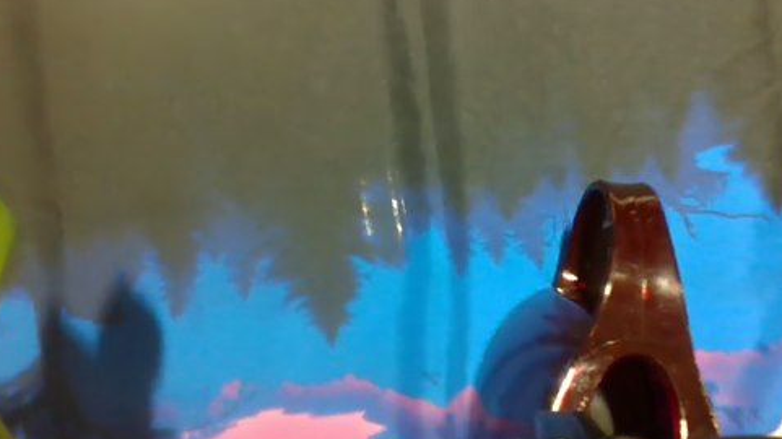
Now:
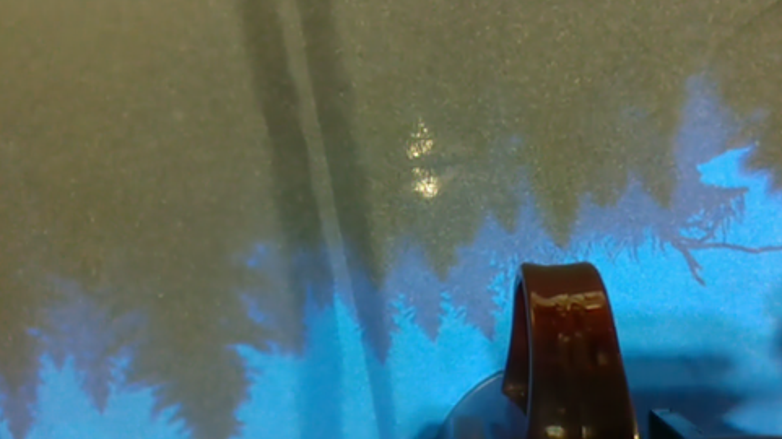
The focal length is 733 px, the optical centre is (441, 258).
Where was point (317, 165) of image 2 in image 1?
[424, 129]
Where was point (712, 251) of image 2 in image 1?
[703, 215]
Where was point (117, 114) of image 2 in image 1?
[280, 80]
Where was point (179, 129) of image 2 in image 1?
[325, 95]
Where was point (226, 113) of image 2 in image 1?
[361, 86]
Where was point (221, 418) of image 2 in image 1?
[336, 310]
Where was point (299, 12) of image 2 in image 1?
[421, 20]
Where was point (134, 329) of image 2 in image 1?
[276, 238]
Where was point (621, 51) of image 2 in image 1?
[646, 70]
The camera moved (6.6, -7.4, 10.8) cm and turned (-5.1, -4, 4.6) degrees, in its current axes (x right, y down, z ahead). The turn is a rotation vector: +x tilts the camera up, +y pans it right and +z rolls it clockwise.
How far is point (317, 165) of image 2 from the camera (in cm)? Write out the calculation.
In image 1: (424, 129)
Lens distortion: small
Corrected for the turn = (424, 129) rotated by (5.1, 4, -4.6) degrees = (462, 60)
Disparity in x = 462 − 317 = 145 px
Pixels from centre = 462 − 441 = 21 px
Depth = (focal length × move right − pixels from centre × move ahead) / disparity = (733 × 6.6 − 21 × 10.8) / 145 = (4837.8 − 226.8) / 145 = 4611 / 145 = 31.8 cm
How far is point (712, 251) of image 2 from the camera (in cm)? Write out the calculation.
In image 1: (703, 215)
Lens distortion: small
Corrected for the turn = (703, 215) rotated by (5.1, 4, -4.6) degrees = (758, 123)
Disparity in y = 123 − 251 = -128 px
Pixels from centre = 123 − 258 = -135 px
Depth = (focal length × move down − pixels from centre × move ahead) / disparity = (733 × (-7.4) − (-135) × 10.8) / (-128) = (-5424.2 − (-1458)) / (-128) = -3966.2 / (-128) = 31.0 cm
